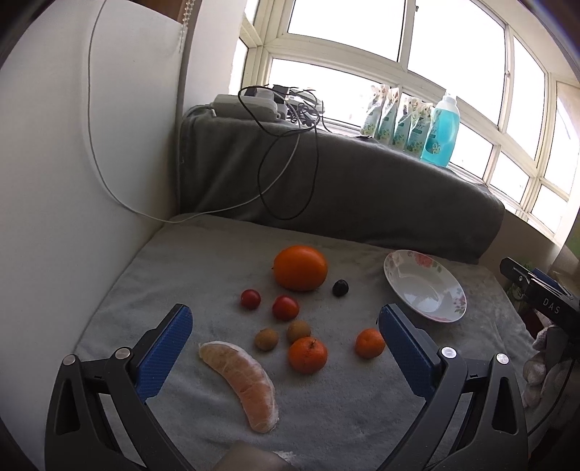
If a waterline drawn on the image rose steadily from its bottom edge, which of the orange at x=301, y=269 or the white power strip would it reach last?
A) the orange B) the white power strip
B
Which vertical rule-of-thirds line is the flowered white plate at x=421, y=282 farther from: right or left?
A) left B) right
A
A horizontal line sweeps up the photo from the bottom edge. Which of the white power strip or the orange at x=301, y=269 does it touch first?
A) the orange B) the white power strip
A
